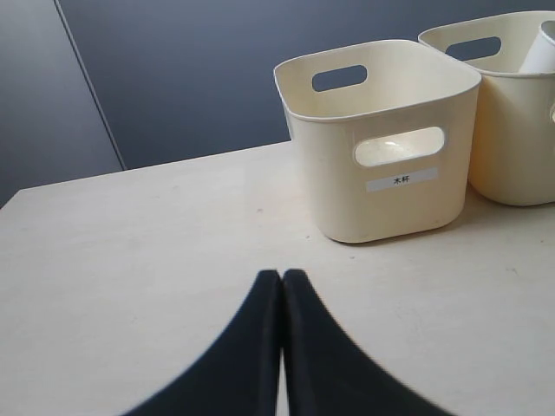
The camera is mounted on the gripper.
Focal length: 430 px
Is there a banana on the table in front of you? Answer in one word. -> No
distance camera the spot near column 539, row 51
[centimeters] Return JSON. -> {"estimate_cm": 46.4}
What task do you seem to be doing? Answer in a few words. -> Possibly sorting items into bins.
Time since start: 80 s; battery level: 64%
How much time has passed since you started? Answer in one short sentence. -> 80 seconds have passed since I started.
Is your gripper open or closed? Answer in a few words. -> It looks closed.
